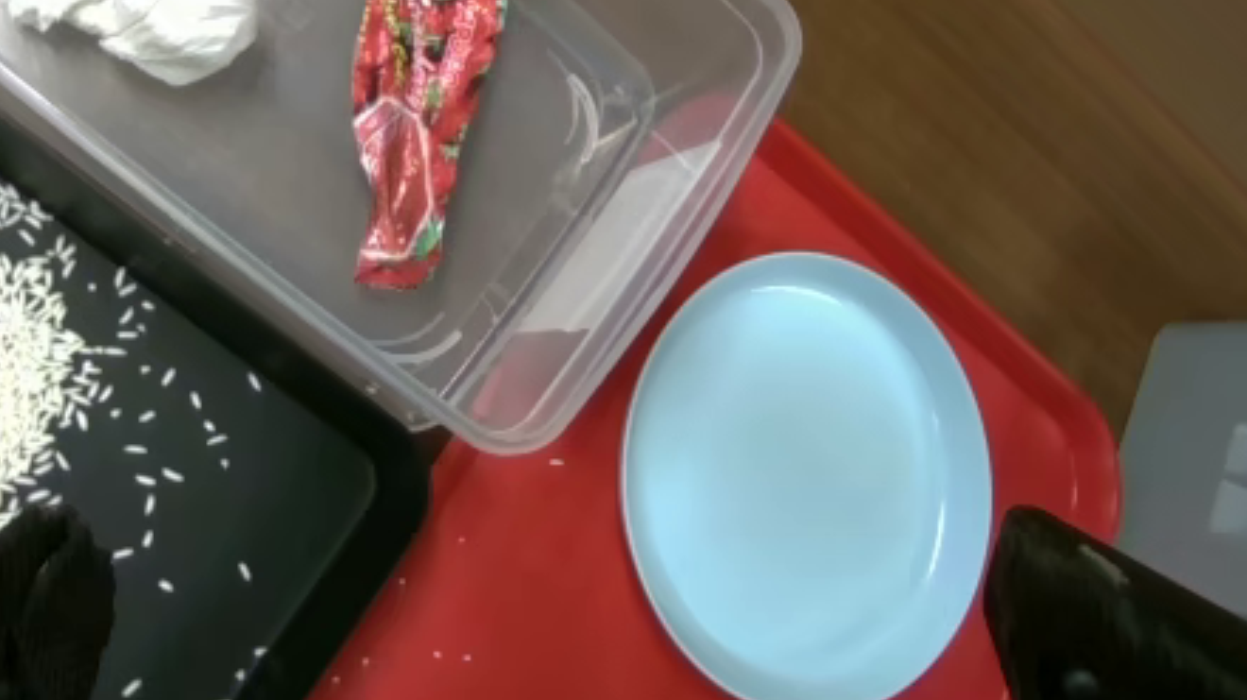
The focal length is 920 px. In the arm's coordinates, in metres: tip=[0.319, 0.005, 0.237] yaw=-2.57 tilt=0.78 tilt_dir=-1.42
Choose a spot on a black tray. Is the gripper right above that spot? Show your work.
Black tray: pixel (310, 508)
Going straight down, the gripper lands at: (278, 482)
Error right in the image ≈ 0.011 m
Error up in the image ≈ -0.008 m
Image right, in the arm's axes = (cos(yaw), sin(yaw)) = (cos(-2.57), sin(-2.57)) = (-0.841, -0.541)
Image up, in the arm's axes = (-sin(yaw), cos(yaw)) = (0.541, -0.841)
Move = error right × image right + error up × image up = 0.011 × (-0.841, -0.541) + (-0.008) × (0.541, -0.841) = (-0.014, 0.001) m
Goal = tip + move = (0.319, 0.005) + (-0.014, 0.001) = (0.305, 0.006) m
Length of the move = √((-0.014)² + 0.001²) = 0.014 m
Lined up (within 0.02 m)? 0.014 < 0.02, so yes
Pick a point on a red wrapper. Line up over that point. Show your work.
Red wrapper: pixel (437, 4)
Going straight down, the gripper lands at: (278, 482)
Error right in the image ≈ 0.046 m
Error up in the image ≈ 0.182 m
Image right, in the arm's axes = (cos(yaw), sin(yaw)) = (cos(-2.57), sin(-2.57)) = (-0.841, -0.541)
Image up, in the arm's axes = (-sin(yaw), cos(yaw)) = (0.541, -0.841)
Move = error right × image right + error up × image up = 0.046 × (-0.841, -0.541) + 0.182 × (0.541, -0.841) = (0.060, -0.178) m
Goal = tip + move = (0.319, 0.005) + (0.060, -0.178) = (0.379, -0.173) m
Length of the move = √(0.060² + (-0.178)²) = 0.188 m
Lined up to begin with (within 0.02 m)? 0.188 ≥ 0.02, so no
